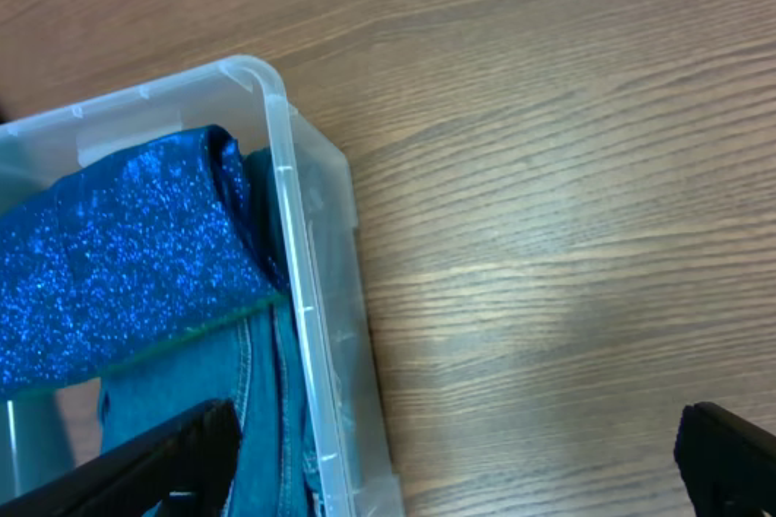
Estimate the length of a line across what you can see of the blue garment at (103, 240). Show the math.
Physical size: about 12.5 cm
Edges: (78, 173), (146, 353)
Size in pixels = sqrt((146 - 78)^2 + (353 - 173)^2) = 192 px
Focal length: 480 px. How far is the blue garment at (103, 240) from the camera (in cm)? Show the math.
Distance = focal length * physical size / size in pixels = 480 * 12.5 / 192 = 31.2 cm
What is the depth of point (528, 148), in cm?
37.7
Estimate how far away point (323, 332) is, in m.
0.274
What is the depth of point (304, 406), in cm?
34.0
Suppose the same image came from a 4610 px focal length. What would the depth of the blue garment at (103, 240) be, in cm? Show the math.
Distance = focal length * physical size / size in pixels = 4610 * 12.5 / 192 = 300.1 cm
